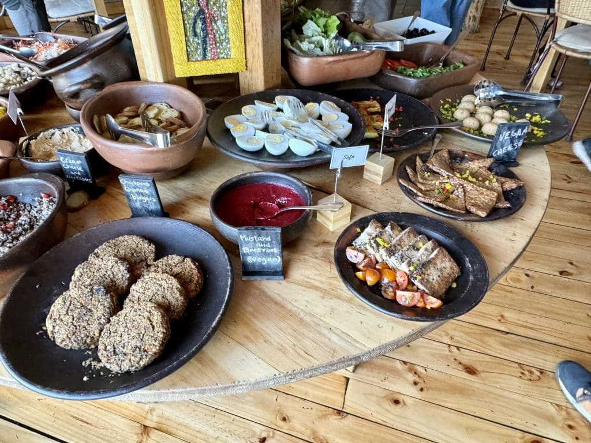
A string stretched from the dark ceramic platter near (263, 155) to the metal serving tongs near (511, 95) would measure 77.6 centimeters.
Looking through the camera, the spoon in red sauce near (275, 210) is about 101.5 centimeters away.
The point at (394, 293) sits 91.8 centimeters from the camera.
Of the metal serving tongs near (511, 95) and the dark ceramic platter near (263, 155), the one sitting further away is the metal serving tongs.
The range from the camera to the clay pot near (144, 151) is 100.2 centimeters.
